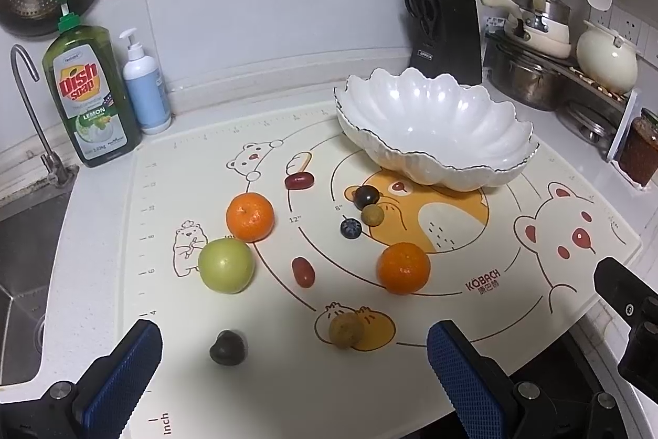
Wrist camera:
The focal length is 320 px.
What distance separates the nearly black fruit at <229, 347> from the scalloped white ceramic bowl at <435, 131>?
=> About 424mm.
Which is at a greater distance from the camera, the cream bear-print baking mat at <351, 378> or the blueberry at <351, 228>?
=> The blueberry.
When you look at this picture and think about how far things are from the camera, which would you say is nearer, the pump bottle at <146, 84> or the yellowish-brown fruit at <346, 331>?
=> The yellowish-brown fruit.
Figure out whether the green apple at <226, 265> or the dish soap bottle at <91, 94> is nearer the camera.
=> The green apple.
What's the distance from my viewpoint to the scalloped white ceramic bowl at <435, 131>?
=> About 451mm.
